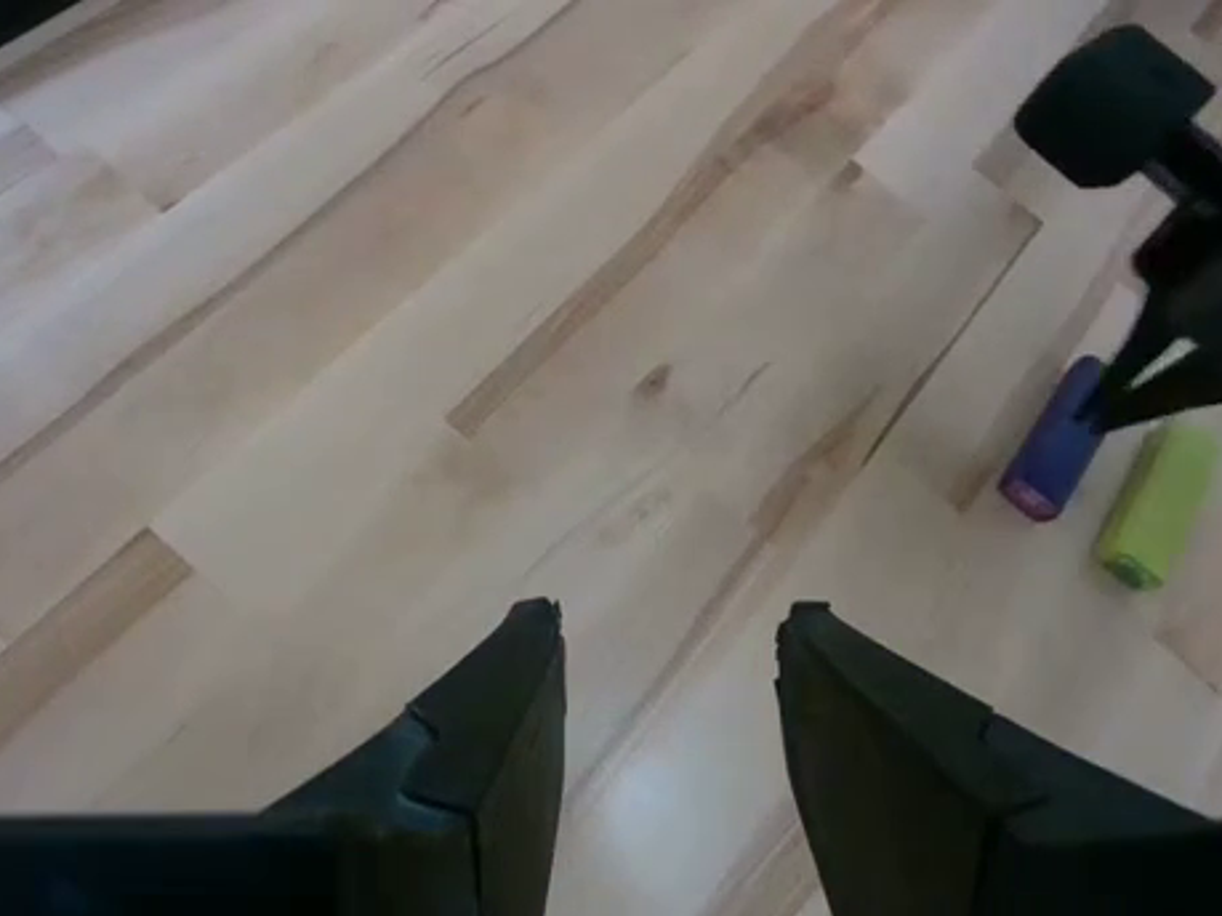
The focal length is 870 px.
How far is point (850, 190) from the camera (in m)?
0.387
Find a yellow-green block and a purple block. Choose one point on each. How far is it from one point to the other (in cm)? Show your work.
Yellow-green block: at (1154, 517), depth ≈ 34.3 cm
Purple block: at (1047, 469), depth ≈ 34.1 cm
Offset in the image plane ≈ 4.8 cm
Depth offset = 34.3 - 34.1 = 0.2 cm
Distance = √(offset in the image plane² + depth offset²) = √(4.8² + 0.2²) = 4.8 cm
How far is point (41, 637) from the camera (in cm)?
26.9
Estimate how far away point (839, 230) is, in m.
0.379
